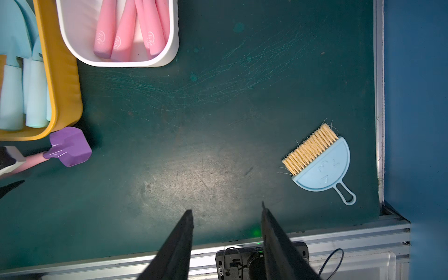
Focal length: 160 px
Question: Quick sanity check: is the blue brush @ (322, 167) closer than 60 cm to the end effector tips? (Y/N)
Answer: Y.

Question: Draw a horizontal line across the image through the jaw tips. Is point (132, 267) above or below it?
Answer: Below.

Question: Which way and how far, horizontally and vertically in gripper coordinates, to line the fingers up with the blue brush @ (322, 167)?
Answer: 19.4 cm to the right, 11.1 cm down.

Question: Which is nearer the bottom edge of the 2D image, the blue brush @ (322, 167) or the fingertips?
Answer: The fingertips.

